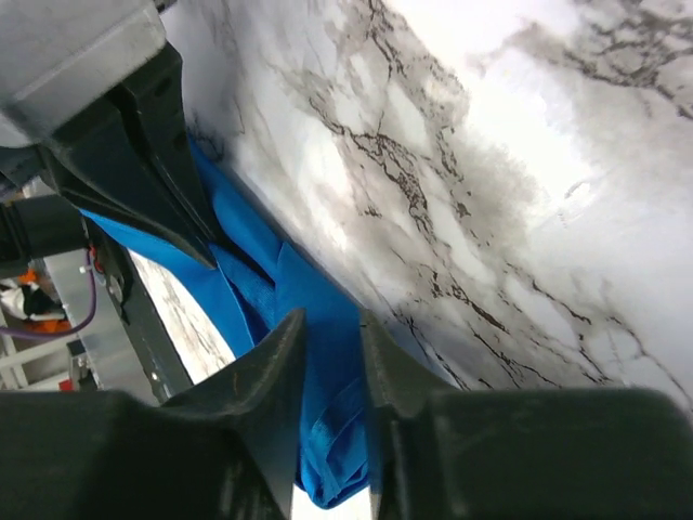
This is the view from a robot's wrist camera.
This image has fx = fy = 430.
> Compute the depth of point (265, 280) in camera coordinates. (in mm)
194 millimeters
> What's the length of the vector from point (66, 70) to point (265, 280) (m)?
0.126 meters
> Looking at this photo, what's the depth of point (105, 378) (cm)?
73.5 centimeters
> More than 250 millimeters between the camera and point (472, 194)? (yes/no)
no
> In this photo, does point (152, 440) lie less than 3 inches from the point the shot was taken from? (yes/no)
yes
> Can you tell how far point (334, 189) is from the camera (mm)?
160 millimeters
